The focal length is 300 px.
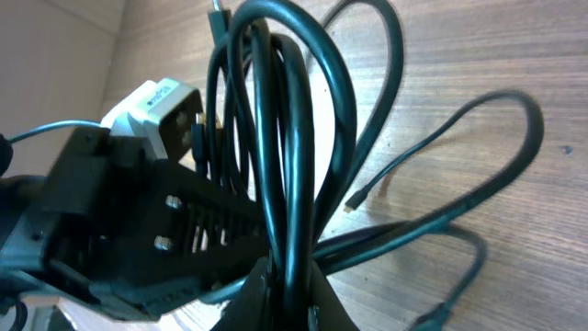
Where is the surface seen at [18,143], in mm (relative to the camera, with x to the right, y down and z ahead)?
(-572, -44, 620)

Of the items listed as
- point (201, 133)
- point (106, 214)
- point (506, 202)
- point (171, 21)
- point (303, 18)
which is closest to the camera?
point (303, 18)

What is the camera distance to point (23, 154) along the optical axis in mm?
628

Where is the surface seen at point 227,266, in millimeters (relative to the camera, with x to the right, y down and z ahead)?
(-28, 45, 131)

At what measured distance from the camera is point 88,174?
11.8 cm

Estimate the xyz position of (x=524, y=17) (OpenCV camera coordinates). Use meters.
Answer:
(0.196, -0.123, 0.248)

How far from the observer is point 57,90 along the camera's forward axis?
2.157 feet

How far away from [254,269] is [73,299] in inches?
3.74

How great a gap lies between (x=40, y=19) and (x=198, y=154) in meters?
0.717

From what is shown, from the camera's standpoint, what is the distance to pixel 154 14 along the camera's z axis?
2.089 ft

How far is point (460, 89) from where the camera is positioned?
0.880 ft

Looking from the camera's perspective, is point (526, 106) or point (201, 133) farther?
point (526, 106)

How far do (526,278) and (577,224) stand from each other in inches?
2.03

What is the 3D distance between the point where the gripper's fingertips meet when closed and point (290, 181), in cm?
3.7

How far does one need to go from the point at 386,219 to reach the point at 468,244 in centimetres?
7.1

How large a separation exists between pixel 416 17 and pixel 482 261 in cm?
23.8

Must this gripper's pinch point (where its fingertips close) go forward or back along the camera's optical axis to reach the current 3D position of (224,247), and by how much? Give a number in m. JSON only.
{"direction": "forward", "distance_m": 0.041}

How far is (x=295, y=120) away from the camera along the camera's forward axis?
0.243ft

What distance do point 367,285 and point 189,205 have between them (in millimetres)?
217

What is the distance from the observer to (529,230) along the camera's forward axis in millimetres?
226

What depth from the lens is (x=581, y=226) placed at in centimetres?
21.0

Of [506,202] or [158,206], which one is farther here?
[506,202]

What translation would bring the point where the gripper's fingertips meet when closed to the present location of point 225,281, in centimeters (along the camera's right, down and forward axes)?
(-3.0, 1.9, 4.2)

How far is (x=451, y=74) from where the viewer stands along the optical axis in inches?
10.82

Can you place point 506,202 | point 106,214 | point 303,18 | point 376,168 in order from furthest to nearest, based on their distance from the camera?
point 376,168 > point 506,202 > point 106,214 > point 303,18

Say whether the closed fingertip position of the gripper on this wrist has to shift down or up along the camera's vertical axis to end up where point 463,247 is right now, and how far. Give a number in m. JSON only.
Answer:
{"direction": "down", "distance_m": 0.035}

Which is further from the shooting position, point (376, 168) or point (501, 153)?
point (376, 168)
